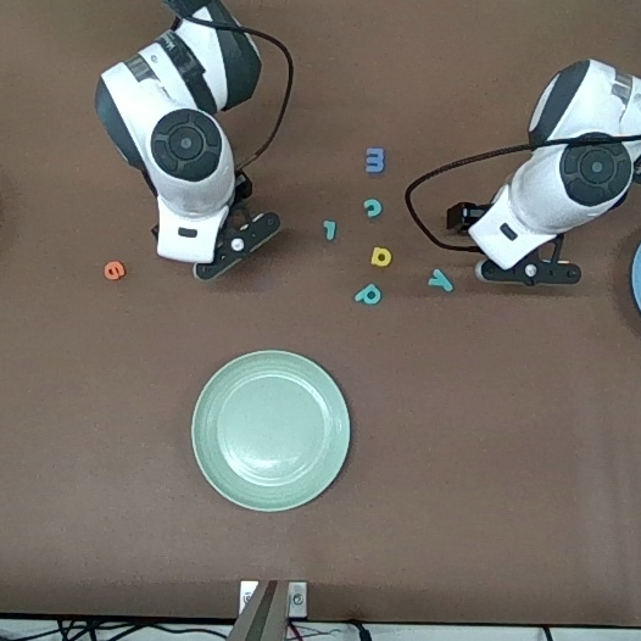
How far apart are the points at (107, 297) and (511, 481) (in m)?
0.582
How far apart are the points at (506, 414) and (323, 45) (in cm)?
60.0
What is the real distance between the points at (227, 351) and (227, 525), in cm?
21.9
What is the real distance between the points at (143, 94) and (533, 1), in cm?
72.7
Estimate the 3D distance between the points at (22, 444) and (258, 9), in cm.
71.5
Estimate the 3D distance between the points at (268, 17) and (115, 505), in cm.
73.5
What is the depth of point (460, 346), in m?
1.069
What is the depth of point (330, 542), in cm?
98.9
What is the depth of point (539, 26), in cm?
122.6
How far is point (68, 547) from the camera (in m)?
0.987
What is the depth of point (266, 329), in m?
1.074
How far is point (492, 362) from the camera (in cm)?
106.1
